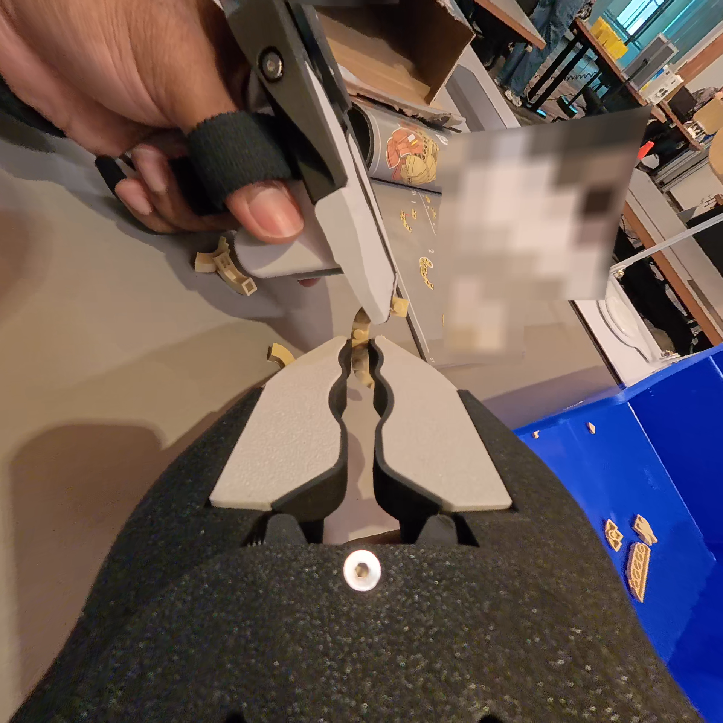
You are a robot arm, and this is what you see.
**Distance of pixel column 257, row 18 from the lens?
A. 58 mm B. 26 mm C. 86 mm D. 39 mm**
C

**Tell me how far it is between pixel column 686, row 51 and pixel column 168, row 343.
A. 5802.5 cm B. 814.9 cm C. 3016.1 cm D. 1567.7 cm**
B

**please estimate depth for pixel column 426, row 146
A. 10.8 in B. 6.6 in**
A

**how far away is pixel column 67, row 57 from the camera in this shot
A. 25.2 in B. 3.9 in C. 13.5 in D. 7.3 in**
B

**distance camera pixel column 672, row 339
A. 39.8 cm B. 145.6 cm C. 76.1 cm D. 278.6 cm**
B

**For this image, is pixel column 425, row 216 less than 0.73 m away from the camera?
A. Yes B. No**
A

